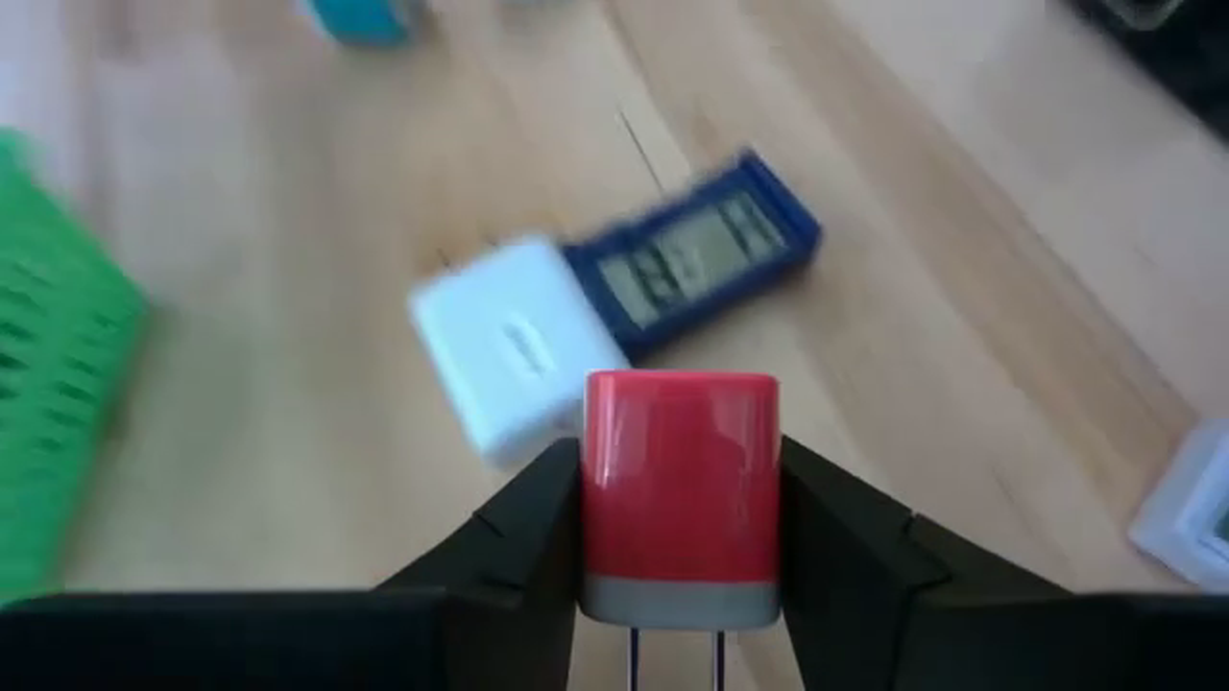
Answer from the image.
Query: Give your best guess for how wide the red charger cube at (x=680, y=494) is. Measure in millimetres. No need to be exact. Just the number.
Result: 26
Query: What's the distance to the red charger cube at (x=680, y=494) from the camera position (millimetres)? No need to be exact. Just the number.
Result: 79
